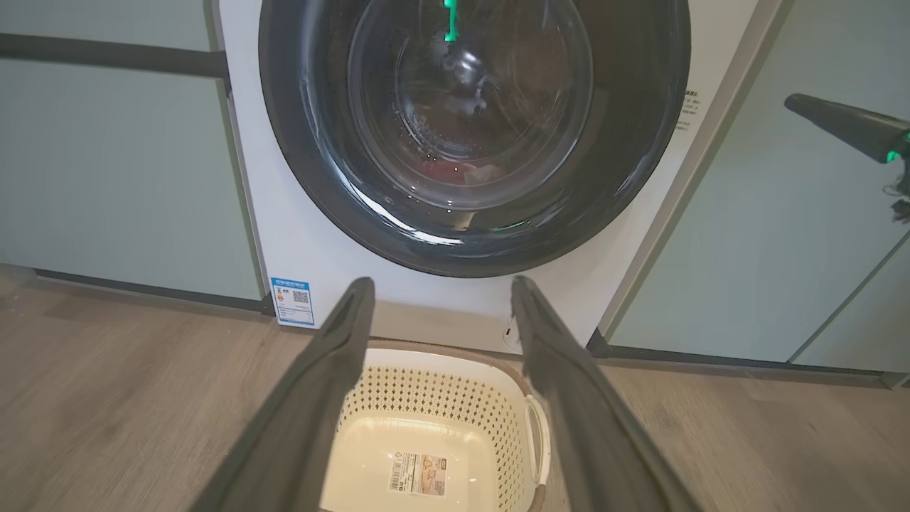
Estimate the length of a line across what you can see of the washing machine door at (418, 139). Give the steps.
True size ≈ 48.9 cm
Opposite edges: (276, 139), (670, 139)
Size in the image = 670 − 276 = 394 px
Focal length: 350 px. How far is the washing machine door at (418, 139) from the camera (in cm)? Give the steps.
Distance from the camera = focal length × true size ÷ size in the image = 350 × 48.9 ÷ 394 = 43.4 cm
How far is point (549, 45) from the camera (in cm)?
41.1
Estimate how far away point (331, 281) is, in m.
0.629
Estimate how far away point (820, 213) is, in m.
0.519
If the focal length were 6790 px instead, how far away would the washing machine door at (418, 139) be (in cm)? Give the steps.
Distance from the camera = focal length × true size ÷ size in the image = 6790 × 48.9 ÷ 394 = 842.7 cm
